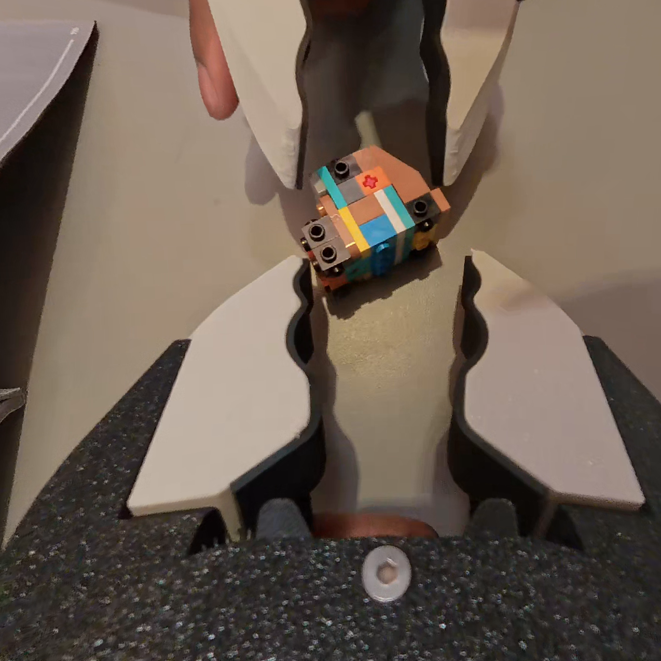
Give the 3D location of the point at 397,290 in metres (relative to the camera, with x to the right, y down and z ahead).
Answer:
(0.027, -0.016, 0.157)

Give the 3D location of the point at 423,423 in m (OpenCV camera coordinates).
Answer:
(0.035, 0.032, 0.148)

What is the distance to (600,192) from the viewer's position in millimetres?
153

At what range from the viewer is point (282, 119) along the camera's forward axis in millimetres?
113

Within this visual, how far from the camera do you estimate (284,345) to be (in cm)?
9.4

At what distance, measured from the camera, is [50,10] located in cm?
19.9

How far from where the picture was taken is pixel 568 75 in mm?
163

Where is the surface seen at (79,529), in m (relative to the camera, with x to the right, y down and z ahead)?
(-0.034, 0.027, 0.067)

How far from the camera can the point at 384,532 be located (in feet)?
0.469

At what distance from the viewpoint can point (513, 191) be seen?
158 mm

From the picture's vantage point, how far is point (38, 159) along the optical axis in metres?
0.185

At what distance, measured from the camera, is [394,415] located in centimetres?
15.0
